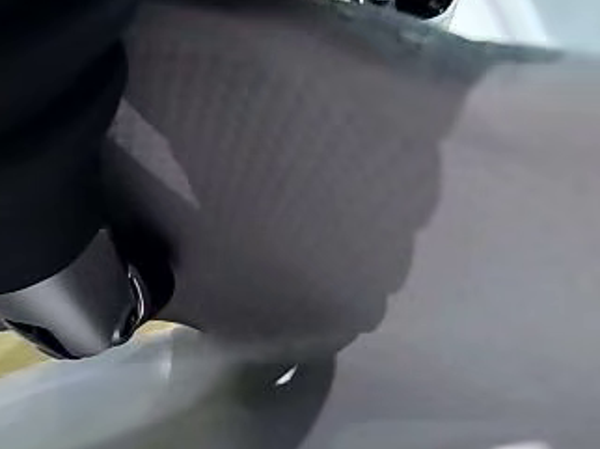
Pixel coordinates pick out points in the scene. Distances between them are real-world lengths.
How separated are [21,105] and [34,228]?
1.9 cm

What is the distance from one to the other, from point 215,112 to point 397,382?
7.0 cm

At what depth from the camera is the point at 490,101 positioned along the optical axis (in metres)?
0.111

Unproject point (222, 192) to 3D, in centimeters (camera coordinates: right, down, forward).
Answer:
(-1.5, -0.6, 11.2)

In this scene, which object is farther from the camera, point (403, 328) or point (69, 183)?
point (403, 328)

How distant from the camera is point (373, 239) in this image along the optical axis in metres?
0.122

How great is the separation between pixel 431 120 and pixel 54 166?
0.069 m

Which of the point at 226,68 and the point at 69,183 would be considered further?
the point at 226,68

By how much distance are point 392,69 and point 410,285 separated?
48 millimetres

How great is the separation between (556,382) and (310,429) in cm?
5.1

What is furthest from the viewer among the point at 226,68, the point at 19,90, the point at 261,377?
the point at 261,377

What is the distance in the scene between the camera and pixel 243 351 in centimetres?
13.8

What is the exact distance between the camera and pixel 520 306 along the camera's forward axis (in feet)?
0.416

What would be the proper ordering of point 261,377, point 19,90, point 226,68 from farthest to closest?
1. point 261,377
2. point 226,68
3. point 19,90

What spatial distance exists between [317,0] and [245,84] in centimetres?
1.7

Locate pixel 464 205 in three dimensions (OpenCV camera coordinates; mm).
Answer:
(32, -4, 121)

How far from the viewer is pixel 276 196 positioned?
0.113m

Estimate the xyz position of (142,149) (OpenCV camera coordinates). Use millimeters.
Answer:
(-28, -14, 104)

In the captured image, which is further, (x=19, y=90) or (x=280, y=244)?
(x=280, y=244)

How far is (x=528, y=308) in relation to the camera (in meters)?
0.127

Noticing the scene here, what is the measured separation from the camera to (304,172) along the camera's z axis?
0.110 m

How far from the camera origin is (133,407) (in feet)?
0.480

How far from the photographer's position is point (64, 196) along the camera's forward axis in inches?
2.75
